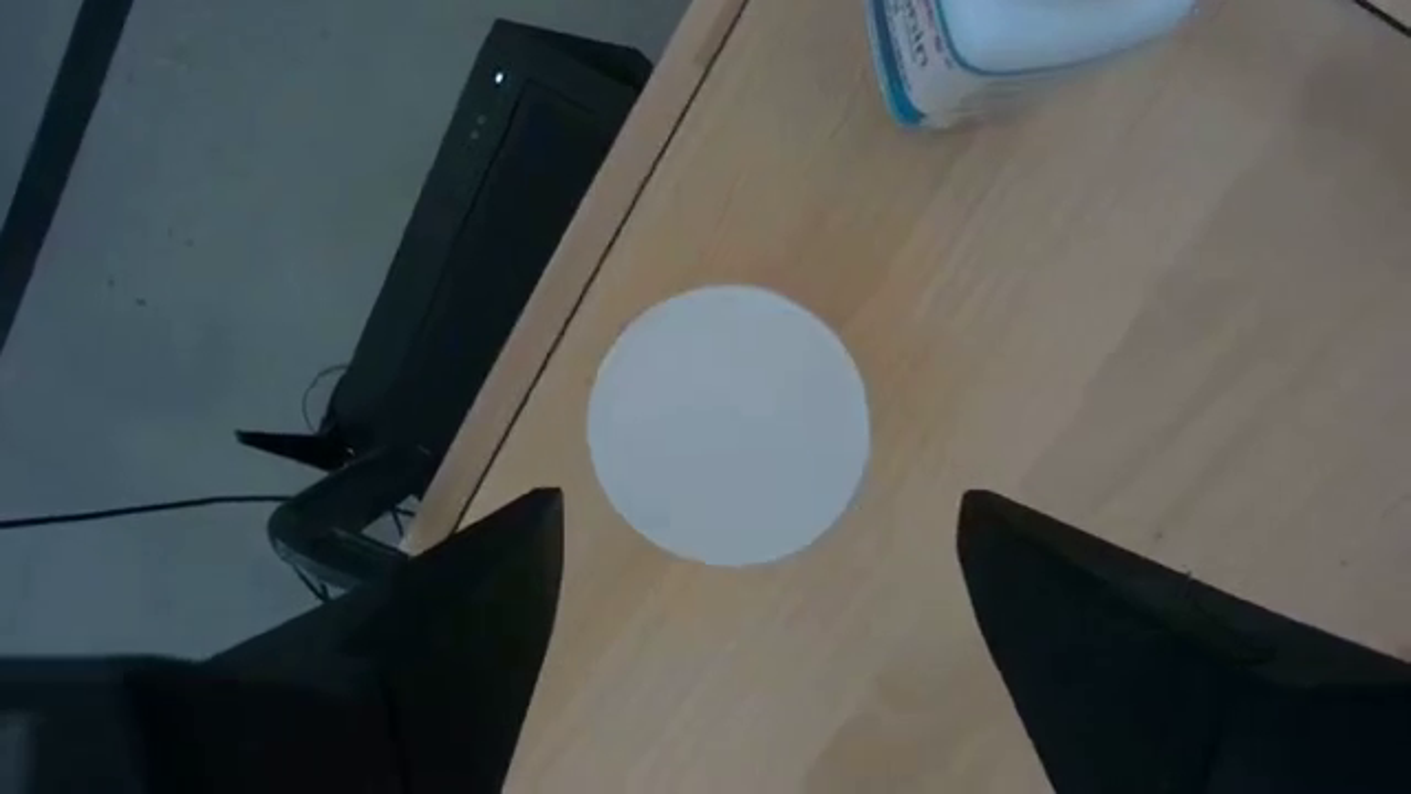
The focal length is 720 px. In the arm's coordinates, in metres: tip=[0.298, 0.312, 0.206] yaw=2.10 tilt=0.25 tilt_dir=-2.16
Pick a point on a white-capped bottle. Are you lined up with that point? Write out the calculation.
White-capped bottle: at (1026, 31)
Going straight down, the gripper lands at: (776, 528)
Offset right in the image ~ 0.035 m
Offset up in the image ~ 0.071 m
Image right, in the arm's axes = (cos(yaw), sin(yaw)) = (cos(2.10), sin(2.10)) = (-0.505, 0.863)
Image up, in the arm's axes = (-sin(yaw), cos(yaw)) = (-0.863, -0.505)
Move = offset right * image right + offset up * image up = 0.035 * (-0.505, 0.863) + 0.071 * (-0.863, -0.505) = (-0.079, -0.006) m
Target = tip + move = (0.298, 0.312) + (-0.079, -0.006) = (0.219, 0.306) m
Distance to move = sqrt((-0.079)**2 + (-0.006)**2) = 0.079 m
Lined up (within 0.02 m)? 0.079 >= 0.02, so no
